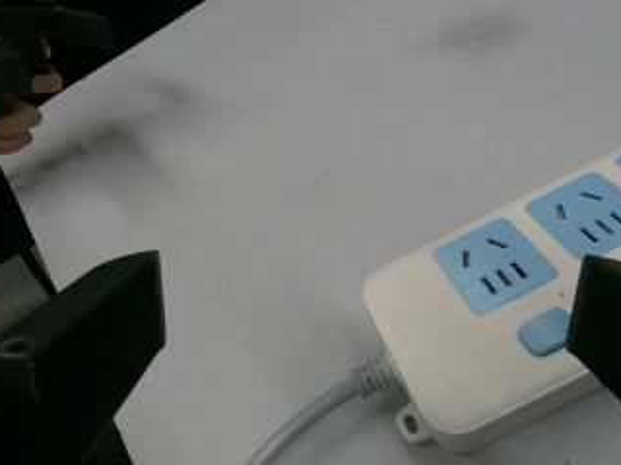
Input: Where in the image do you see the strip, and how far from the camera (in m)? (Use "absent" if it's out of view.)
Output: (532,320), 0.14 metres
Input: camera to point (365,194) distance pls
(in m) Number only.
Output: 0.25
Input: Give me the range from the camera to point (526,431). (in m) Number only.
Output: 0.15
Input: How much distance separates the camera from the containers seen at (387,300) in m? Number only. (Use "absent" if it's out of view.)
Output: absent
